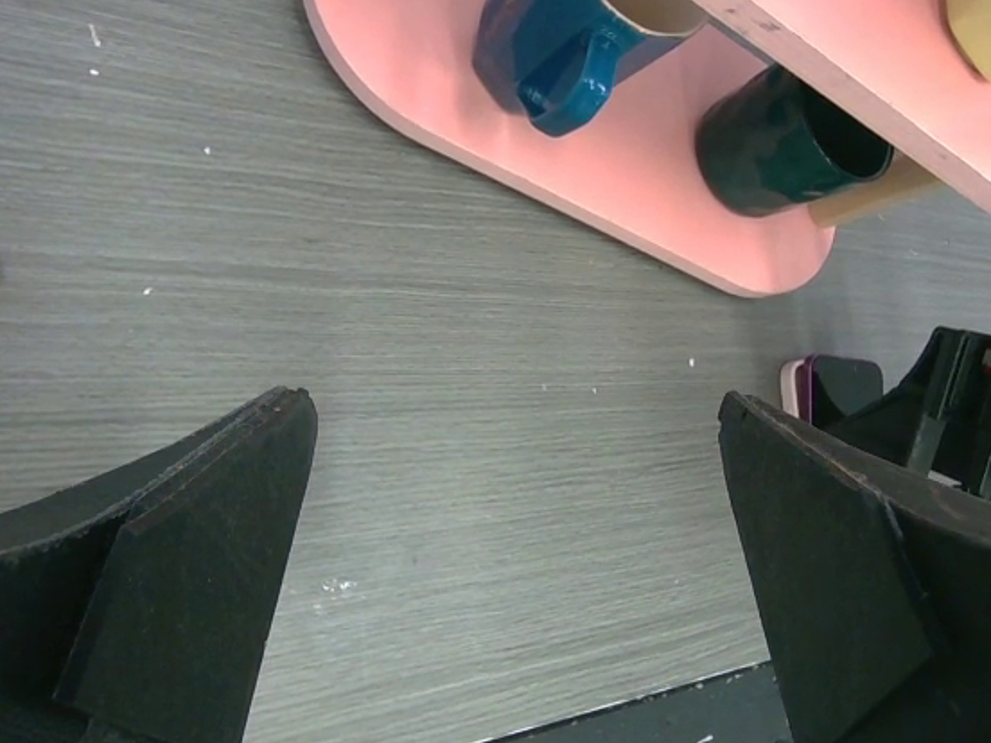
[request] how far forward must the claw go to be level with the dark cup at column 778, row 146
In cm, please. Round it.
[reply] 25
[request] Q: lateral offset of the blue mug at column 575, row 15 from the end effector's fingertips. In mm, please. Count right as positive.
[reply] 23
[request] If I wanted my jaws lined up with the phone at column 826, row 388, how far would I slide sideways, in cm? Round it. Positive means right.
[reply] 20
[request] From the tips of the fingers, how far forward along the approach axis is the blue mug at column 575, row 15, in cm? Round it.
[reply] 20
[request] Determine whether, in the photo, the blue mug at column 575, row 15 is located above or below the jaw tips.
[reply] Above.
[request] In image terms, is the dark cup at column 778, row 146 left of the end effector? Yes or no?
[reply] No.
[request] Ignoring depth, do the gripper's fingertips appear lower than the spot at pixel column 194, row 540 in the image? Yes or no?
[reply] No.
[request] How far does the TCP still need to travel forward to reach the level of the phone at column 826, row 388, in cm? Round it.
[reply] 18
